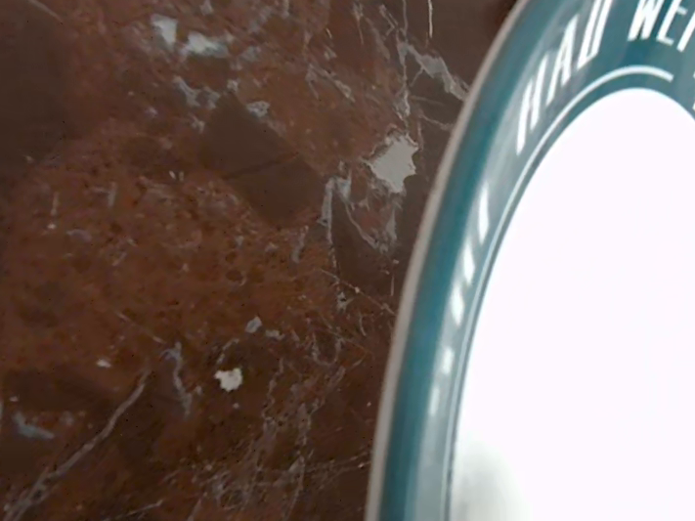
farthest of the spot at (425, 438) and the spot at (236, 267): The spot at (236, 267)
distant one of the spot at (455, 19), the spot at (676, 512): The spot at (455, 19)
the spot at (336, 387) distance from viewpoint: 7 in
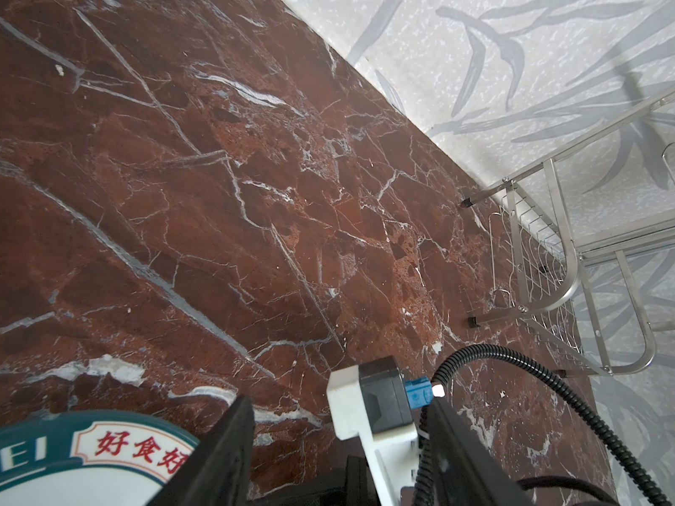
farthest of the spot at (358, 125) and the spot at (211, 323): The spot at (358, 125)
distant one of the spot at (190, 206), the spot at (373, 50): The spot at (373, 50)
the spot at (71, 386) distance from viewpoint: 7 in
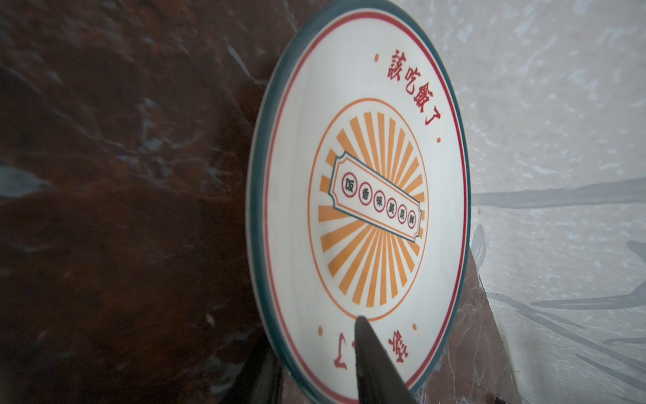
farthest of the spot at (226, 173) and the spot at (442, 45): The spot at (442, 45)
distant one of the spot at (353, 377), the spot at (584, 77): The spot at (584, 77)
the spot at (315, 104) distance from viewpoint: 4 in
